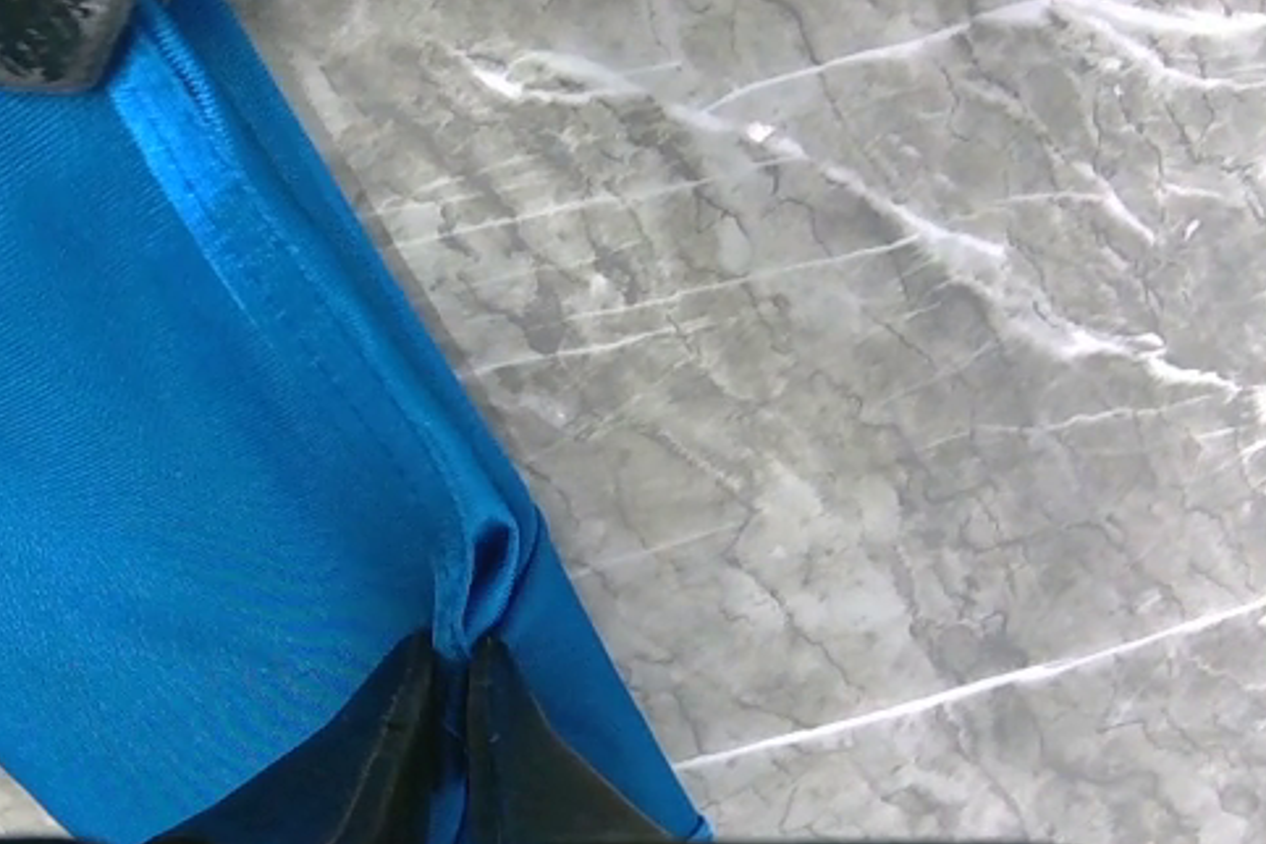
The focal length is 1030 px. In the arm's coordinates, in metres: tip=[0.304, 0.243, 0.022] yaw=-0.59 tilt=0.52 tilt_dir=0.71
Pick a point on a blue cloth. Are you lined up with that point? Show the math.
Blue cloth: at (66, 383)
Going straight down, the gripper lands at: (449, 664)
Error right in the image: about -0.047 m
Error up in the image: about 0.042 m
Image right, in the arm's axes = (cos(yaw), sin(yaw)) = (cos(-0.59), sin(-0.59)) = (0.831, -0.556)
Image up, in the arm's axes = (-sin(yaw), cos(yaw)) = (0.556, 0.831)
Move = error right * image right + error up * image up = -0.047 * (0.831, -0.556) + 0.042 * (0.556, 0.831) = (-0.016, 0.061) m
Goal = tip + move = (0.304, 0.243) + (-0.016, 0.061) = (0.288, 0.304) m
Length of the move = sqrt((-0.016)^2 + 0.061^2) = 0.063 m
Lined up (within 0.02 m)? 0.063 >= 0.02, so no
